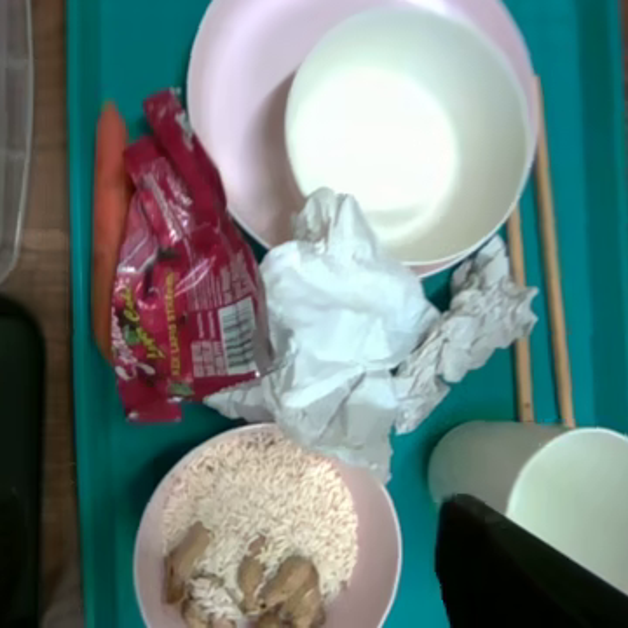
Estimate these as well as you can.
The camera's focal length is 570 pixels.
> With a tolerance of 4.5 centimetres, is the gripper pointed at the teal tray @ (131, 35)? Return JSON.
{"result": false}
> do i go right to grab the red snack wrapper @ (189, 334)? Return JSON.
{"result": false}
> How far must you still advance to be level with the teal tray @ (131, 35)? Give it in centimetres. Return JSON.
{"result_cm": 25.2}
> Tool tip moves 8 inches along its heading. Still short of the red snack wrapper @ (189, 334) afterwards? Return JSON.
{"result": false}
